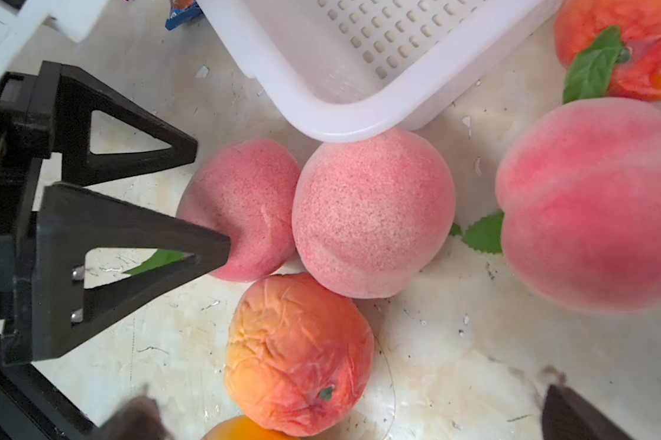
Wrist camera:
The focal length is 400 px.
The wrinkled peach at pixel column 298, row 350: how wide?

Edge to edge, the wrinkled peach at pixel column 298, row 350 spans 7.0cm.

